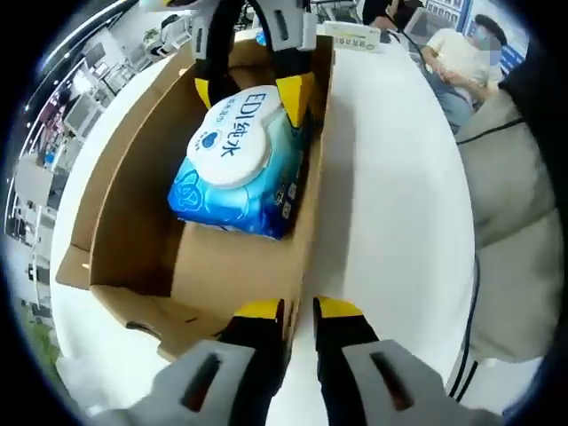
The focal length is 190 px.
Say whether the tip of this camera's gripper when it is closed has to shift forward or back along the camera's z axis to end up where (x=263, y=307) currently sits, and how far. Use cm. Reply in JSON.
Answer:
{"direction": "back", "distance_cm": 3.5}

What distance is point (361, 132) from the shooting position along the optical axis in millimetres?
190

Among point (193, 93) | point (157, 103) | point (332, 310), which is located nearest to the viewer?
point (332, 310)

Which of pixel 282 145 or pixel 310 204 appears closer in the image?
pixel 282 145

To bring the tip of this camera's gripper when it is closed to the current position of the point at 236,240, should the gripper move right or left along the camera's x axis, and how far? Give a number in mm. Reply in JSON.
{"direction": "left", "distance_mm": 50}

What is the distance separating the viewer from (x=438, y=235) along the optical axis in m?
0.148

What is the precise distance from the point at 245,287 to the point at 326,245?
0.078m

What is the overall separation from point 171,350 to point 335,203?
0.166 metres

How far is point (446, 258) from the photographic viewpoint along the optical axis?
14.0 cm

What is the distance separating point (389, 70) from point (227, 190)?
1.162 feet

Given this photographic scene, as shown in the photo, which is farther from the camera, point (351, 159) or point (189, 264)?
point (351, 159)

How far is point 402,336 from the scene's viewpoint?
0.124 meters

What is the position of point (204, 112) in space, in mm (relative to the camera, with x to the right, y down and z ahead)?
(-107, -123, 178)

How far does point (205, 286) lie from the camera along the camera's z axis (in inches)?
5.91

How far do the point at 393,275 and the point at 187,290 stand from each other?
0.191 metres

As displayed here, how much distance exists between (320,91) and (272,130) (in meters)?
0.115

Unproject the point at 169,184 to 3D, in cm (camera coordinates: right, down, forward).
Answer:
(-12.3, -3.1, 15.2)

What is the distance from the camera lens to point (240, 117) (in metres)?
0.129

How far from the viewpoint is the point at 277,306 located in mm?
92

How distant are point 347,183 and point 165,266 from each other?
19.9 centimetres

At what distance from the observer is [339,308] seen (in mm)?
87

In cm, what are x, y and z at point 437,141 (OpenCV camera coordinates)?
(19.1, -9.9, 18.1)

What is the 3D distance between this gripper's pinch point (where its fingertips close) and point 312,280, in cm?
3.0

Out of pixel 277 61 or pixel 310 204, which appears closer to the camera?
pixel 277 61

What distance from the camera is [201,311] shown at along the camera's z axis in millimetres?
135

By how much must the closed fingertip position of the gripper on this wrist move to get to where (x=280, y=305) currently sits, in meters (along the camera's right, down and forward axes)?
(-0.006, -0.001, -0.029)

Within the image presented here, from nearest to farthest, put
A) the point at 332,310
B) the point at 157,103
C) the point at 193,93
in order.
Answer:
the point at 332,310, the point at 157,103, the point at 193,93
